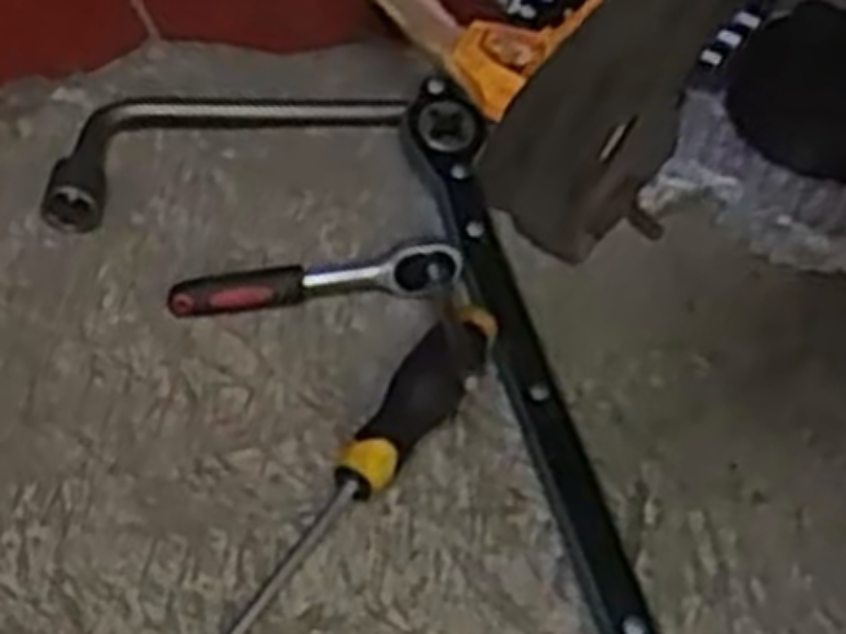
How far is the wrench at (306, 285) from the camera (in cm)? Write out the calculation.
Edges: (168, 292), (462, 267)
Real size across the line of sight ~ 14.4 cm
Apparent size = sqrt((462 - 168)**2 + (292 - 267)**2) = 295 px
Focal length ~ 1510 px
Depth = focal length * real size / apparent size = 1510 * 14.4 / 295 = 73.7 cm
